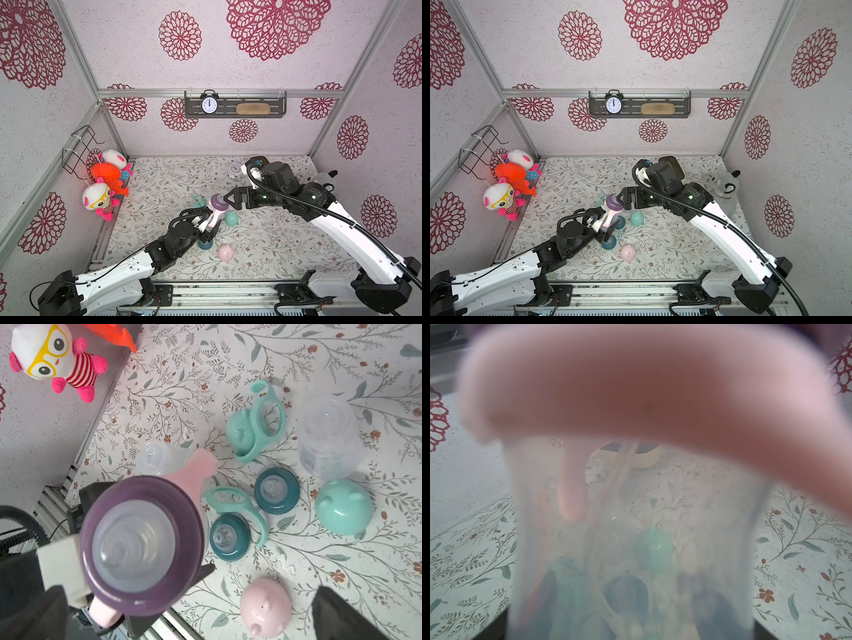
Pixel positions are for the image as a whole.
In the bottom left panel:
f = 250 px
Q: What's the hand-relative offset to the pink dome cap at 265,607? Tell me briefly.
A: Should be 9.3 cm right, 21.4 cm down and 14.8 cm forward.
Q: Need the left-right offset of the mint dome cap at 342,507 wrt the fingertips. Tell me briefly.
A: About 18.2 cm right, I think.
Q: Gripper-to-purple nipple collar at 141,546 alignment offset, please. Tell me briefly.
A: 2.3 cm left and 0.5 cm up, roughly.
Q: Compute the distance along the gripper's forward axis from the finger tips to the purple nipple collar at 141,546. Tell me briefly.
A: That'd be 2.2 cm.
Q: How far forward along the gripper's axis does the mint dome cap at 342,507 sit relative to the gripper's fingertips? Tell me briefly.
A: Still 19.0 cm.
